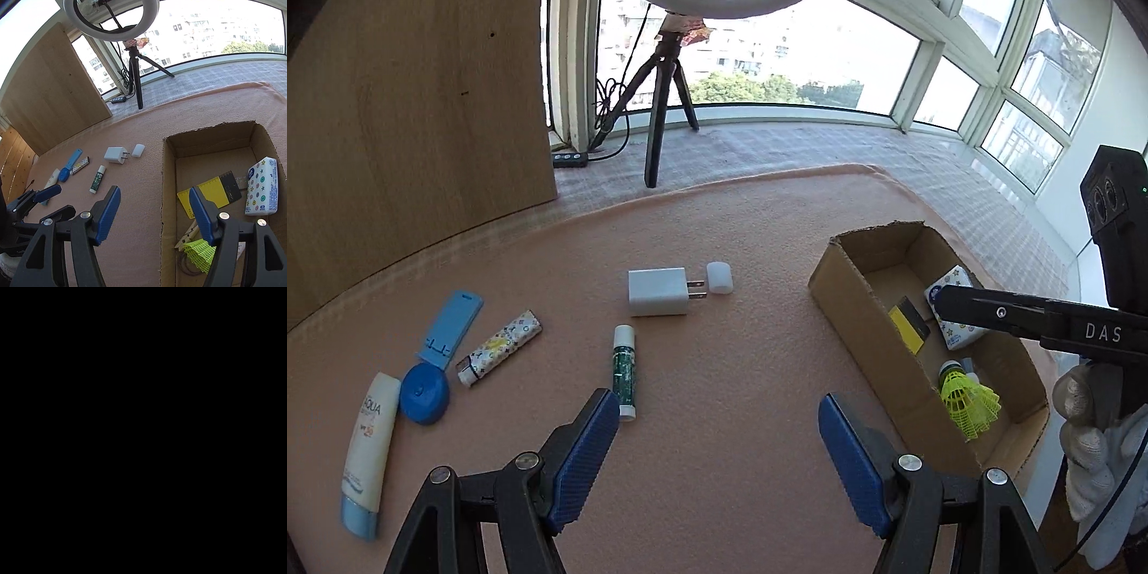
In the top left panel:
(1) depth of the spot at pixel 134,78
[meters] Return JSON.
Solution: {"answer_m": 0.380}
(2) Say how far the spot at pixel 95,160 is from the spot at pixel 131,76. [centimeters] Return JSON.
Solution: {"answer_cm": 30.3}
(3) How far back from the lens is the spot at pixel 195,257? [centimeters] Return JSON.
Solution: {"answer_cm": 13.2}
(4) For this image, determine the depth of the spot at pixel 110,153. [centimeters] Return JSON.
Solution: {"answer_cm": 31.9}
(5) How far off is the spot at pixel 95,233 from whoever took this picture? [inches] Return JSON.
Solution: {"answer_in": 2.4}
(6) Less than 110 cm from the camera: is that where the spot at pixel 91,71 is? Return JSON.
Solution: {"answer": true}
